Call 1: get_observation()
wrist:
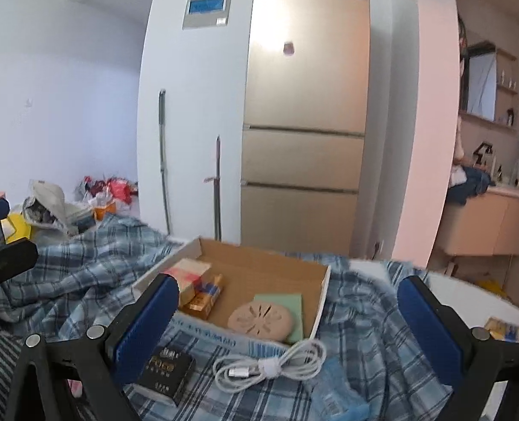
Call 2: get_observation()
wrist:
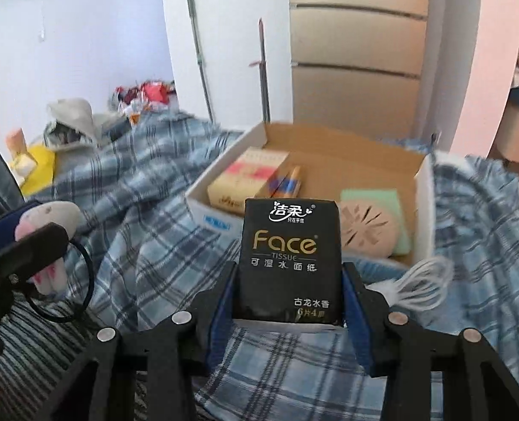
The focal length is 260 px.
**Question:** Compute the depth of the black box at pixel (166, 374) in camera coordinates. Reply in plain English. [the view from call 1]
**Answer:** 0.22 m, roughly.

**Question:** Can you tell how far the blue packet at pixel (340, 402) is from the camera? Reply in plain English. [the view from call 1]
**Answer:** About 0.18 m from the camera.

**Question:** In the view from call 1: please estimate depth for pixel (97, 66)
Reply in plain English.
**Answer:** Approximately 2.38 m.

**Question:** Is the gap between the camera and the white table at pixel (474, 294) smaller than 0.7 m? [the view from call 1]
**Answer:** Yes.

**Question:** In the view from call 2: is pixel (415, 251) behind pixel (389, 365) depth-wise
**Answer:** Yes.

